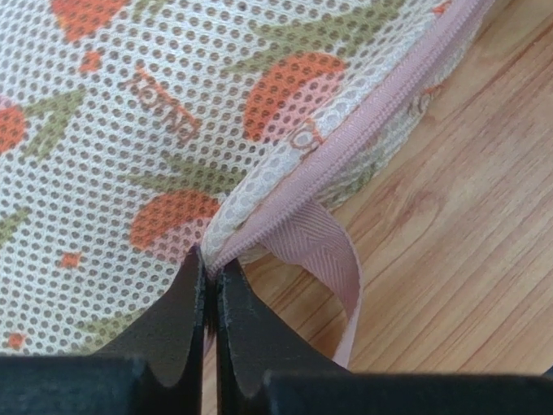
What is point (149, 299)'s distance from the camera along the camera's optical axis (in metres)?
0.151

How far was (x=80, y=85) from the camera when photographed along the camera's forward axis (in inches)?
5.24

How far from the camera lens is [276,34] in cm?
13.4

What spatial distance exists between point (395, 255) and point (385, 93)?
0.065 metres

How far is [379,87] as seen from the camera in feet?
0.409

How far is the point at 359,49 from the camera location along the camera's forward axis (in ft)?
0.439

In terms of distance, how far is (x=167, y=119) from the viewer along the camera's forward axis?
0.136 m

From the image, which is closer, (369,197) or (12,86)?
(12,86)

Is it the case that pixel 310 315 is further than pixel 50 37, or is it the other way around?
pixel 310 315

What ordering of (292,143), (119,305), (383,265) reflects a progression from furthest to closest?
(383,265) → (119,305) → (292,143)

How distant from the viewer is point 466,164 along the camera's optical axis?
17.0 cm

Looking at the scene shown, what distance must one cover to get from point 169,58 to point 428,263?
100 mm

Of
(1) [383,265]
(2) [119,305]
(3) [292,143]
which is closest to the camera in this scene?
(3) [292,143]

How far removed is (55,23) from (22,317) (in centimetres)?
8.5

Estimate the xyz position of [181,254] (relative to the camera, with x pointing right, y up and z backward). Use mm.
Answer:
(-27, -13, -150)

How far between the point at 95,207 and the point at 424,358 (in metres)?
0.109

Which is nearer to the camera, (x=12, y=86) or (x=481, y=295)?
(x=12, y=86)

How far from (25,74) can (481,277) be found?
5.66 inches

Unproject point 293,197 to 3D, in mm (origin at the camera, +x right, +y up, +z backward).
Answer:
(3, 2, -123)

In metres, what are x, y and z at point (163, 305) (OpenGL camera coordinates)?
(-0.022, -0.019, -0.101)

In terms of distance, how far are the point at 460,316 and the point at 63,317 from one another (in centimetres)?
11.9

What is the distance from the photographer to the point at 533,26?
0.554 ft

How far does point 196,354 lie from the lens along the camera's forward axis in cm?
7.8
